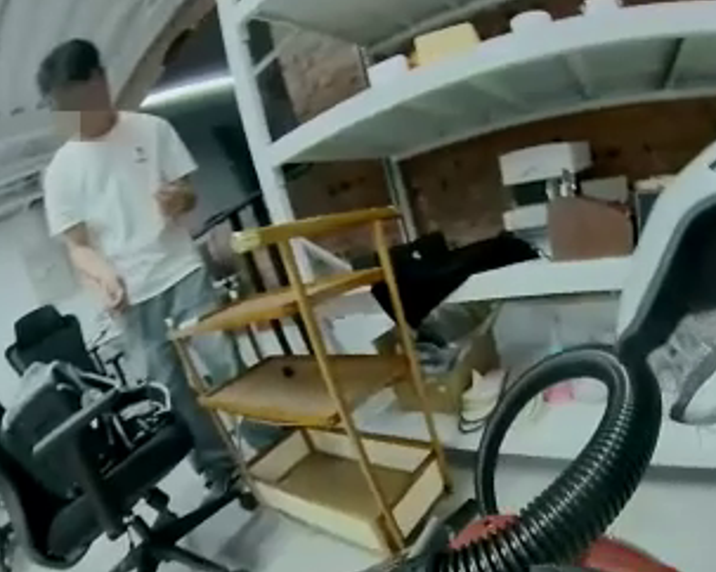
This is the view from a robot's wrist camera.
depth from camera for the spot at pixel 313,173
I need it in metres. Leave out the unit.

1.767

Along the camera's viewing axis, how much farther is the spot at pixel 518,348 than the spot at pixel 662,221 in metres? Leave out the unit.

0.987

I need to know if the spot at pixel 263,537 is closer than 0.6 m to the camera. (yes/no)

No.

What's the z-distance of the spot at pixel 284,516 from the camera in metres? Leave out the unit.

1.055

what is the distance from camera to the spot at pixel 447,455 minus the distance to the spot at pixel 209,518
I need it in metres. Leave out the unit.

-0.215

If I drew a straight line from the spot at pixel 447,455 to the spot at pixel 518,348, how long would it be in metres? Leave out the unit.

0.444

